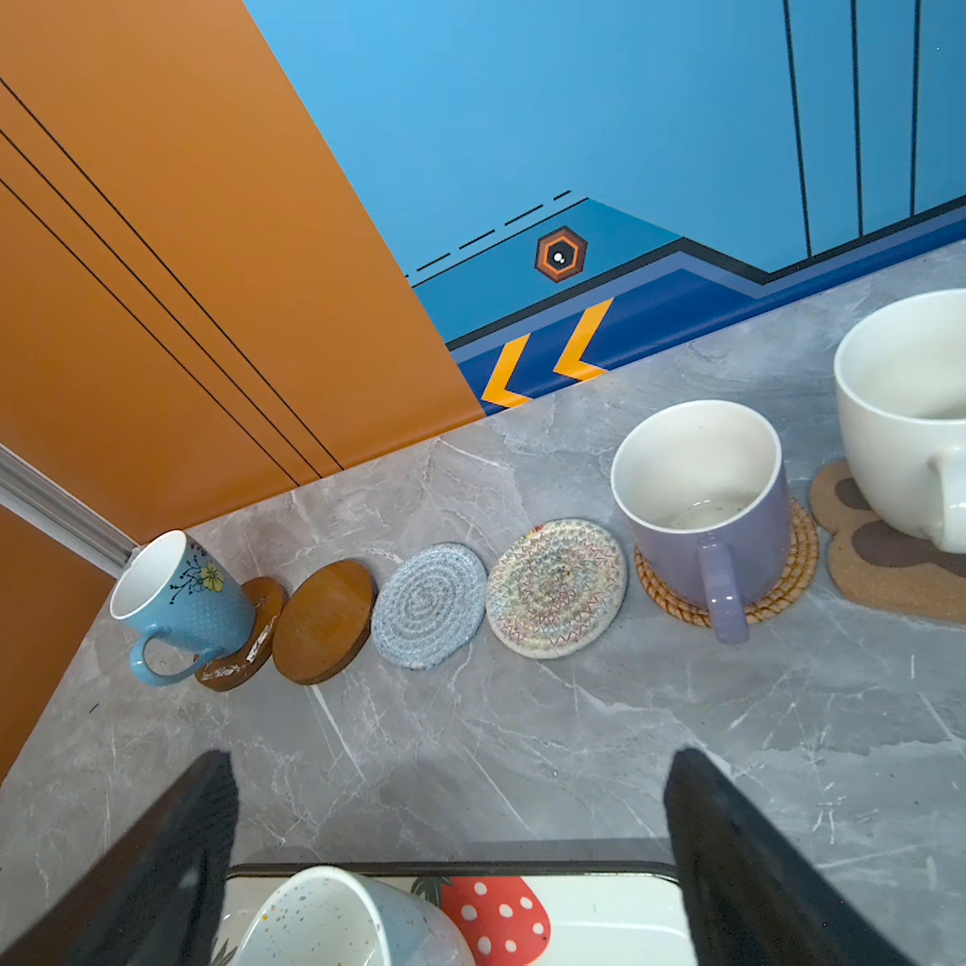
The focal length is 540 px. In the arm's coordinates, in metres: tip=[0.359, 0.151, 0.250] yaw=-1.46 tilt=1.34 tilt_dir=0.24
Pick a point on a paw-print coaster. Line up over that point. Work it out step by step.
Paw-print coaster: at (958, 594)
Going straight down, the gripper lands: below the image
Error right in the image ≈ 0.162 m
Error up in the image ≈ 0.123 m
Image right, in the arm's axes = (cos(yaw), sin(yaw)) = (cos(-1.46), sin(-1.46)) = (0.111, -0.994)
Image up, in the arm's axes = (-sin(yaw), cos(yaw)) = (0.994, 0.111)
Move = error right × image right + error up × image up = 0.162 × (0.111, -0.994) + 0.123 × (0.994, 0.111) = (0.140, -0.147) m
New position = tip + move = (0.359, 0.151) + (0.140, -0.147) = (0.499, 0.004) m
Length of the move = √(0.140² + (-0.147)²) = 0.203 m
Lined up before the move (within 0.02 m)? 0.203 ≥ 0.02, so no
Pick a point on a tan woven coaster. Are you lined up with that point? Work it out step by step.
Tan woven coaster: at (791, 576)
Going straight down, the gripper lands: below the image
Error right in the image ≈ 0.099 m
Error up in the image ≈ 0.158 m
Image right, in the arm's axes = (cos(yaw), sin(yaw)) = (cos(-1.46), sin(-1.46)) = (0.111, -0.994)
Image up, in the arm's axes = (-sin(yaw), cos(yaw)) = (0.994, 0.111)
Move = error right × image right + error up × image up = 0.099 × (0.111, -0.994) + 0.158 × (0.994, 0.111) = (0.168, -0.081) m
New position = tip + move = (0.359, 0.151) + (0.168, -0.081) = (0.527, 0.070) m
Length of the move = √(0.168² + (-0.081)²) = 0.187 m
Lined up (within 0.02 m)? 0.187 ≥ 0.02, so no
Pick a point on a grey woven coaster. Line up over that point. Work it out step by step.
Grey woven coaster: at (429, 604)
Going straight down, the gripper lands: below the image
Error right in the image ≈ -0.148 m
Error up in the image ≈ 0.221 m
Image right, in the arm's axes = (cos(yaw), sin(yaw)) = (cos(-1.46), sin(-1.46)) = (0.111, -0.994)
Image up, in the arm's axes = (-sin(yaw), cos(yaw)) = (0.994, 0.111)
Move = error right × image right + error up × image up = -0.148 × (0.111, -0.994) + 0.221 × (0.994, 0.111) = (0.203, 0.172) m
New position = tip + move = (0.359, 0.151) + (0.203, 0.172) = (0.562, 0.323) m
Length of the move = √(0.203² + 0.172²) = 0.266 m
Lined up before the move (within 0.02 m)? 0.266 ≥ 0.02, so no
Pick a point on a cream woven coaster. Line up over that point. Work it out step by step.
Cream woven coaster: at (555, 586)
Going straight down, the gripper lands: below the image
Error right in the image ≈ -0.041 m
Error up in the image ≈ 0.200 m
Image right, in the arm's axes = (cos(yaw), sin(yaw)) = (cos(-1.46), sin(-1.46)) = (0.111, -0.994)
Image up, in the arm's axes = (-sin(yaw), cos(yaw)) = (0.994, 0.111)
Move = error right × image right + error up × image up = -0.041 × (0.111, -0.994) + 0.200 × (0.994, 0.111) = (0.194, 0.063) m
New position = tip + move = (0.359, 0.151) + (0.194, 0.063) = (0.553, 0.214) m
Length of the move = √(0.194² + 0.063²) = 0.204 m
Lined up before the move (within 0.02 m)? 0.204 ≥ 0.02, so no
